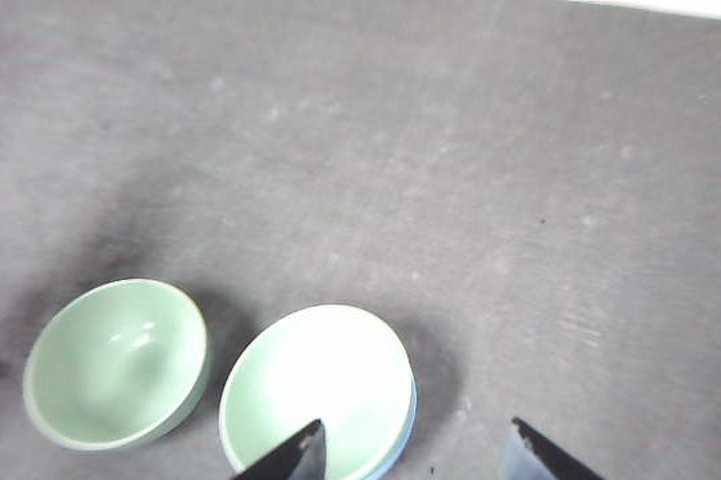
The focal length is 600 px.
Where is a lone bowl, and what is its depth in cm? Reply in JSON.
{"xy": [115, 362], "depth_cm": 49.5}
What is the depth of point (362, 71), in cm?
62.7
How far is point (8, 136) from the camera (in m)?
0.63
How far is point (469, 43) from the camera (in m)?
0.63
